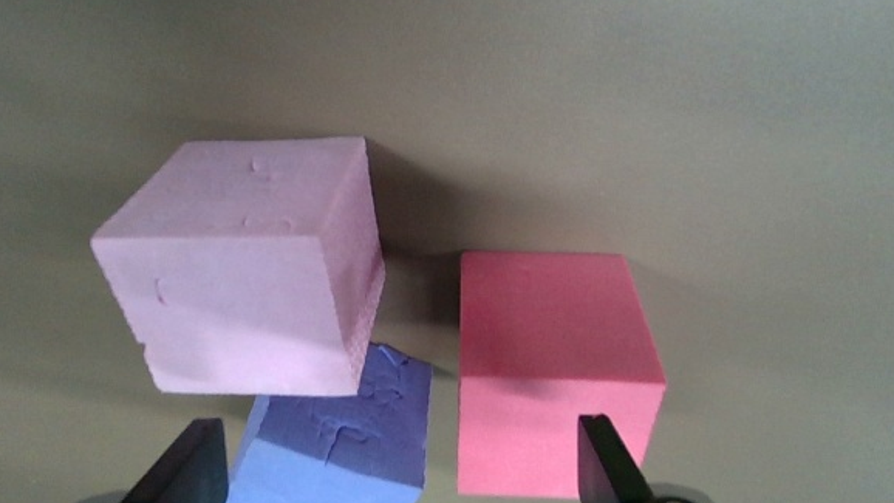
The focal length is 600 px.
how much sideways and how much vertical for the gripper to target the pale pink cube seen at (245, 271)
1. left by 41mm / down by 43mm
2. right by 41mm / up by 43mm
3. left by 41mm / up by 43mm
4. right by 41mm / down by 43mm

3

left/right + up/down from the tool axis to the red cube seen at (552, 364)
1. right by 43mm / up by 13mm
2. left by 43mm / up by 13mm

1

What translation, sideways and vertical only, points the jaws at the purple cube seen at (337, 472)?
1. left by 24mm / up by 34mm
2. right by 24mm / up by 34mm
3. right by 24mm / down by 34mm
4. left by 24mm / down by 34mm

4

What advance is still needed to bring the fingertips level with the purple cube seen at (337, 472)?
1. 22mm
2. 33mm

2

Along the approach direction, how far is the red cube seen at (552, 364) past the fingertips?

9mm

